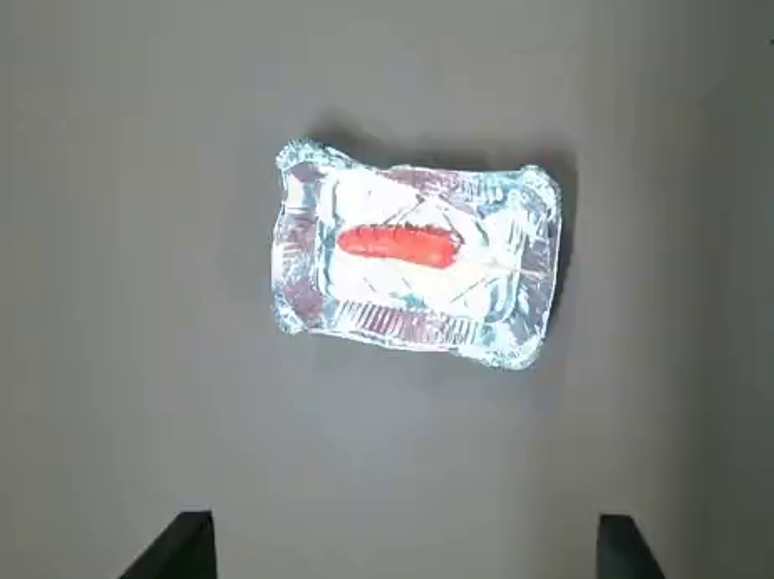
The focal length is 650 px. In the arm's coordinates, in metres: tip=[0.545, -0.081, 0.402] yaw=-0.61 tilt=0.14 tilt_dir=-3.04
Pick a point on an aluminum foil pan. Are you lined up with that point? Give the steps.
Aluminum foil pan: at (300, 181)
Where the gripper would land: (491, 275)
Offset right in the picture ≈ -0.153 m
Offset up in the picture ≈ 0.076 m
Picture right, in the arm's axes = (cos(yaw), sin(yaw)) = (cos(-0.61), sin(-0.61)) = (0.820, -0.573)
Picture up, in the arm's axes = (-sin(yaw), cos(yaw)) = (0.573, 0.820)
Move = offset right · picture right + offset up · picture up = -0.153 · (0.820, -0.573) + 0.076 · (0.573, 0.820) = (-0.082, 0.150) m
Target = tip + move = (0.545, -0.081) + (-0.082, 0.150) = (0.463, 0.069) m
Length of the move = √((-0.082)² + 0.150²) = 0.171 m
Lined up (within 0.02 m)? 0.171 ≥ 0.02, so no
